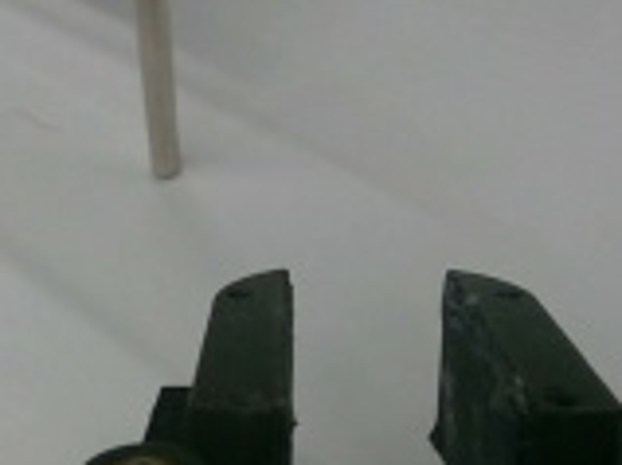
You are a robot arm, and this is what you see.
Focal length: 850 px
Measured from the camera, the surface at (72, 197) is 174mm away.
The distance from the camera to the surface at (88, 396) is 144mm.
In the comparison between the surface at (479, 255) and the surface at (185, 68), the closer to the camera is the surface at (479, 255).
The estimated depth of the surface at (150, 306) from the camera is 155mm.
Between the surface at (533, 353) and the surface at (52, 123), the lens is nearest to the surface at (533, 353).
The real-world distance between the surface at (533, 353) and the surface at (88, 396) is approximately 89mm.
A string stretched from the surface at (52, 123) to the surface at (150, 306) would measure 58mm.
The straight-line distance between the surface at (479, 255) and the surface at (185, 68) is 83mm.
